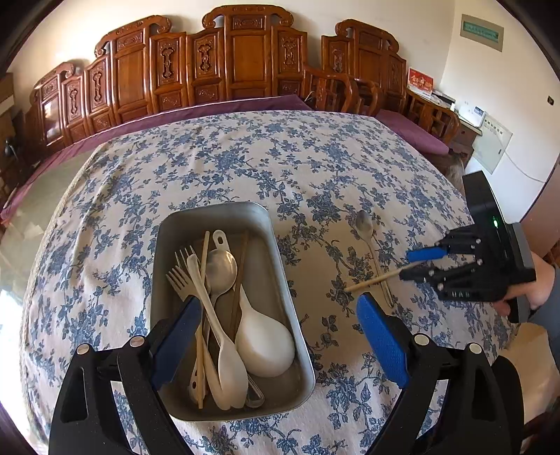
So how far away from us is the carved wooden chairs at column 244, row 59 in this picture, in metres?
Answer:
0.894
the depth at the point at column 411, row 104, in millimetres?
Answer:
1117
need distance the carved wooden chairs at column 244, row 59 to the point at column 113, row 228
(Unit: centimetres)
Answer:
117.8
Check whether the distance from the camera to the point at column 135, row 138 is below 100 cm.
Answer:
Yep.
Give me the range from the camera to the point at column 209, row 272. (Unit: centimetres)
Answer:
21.9
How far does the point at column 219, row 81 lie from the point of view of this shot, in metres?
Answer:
0.946
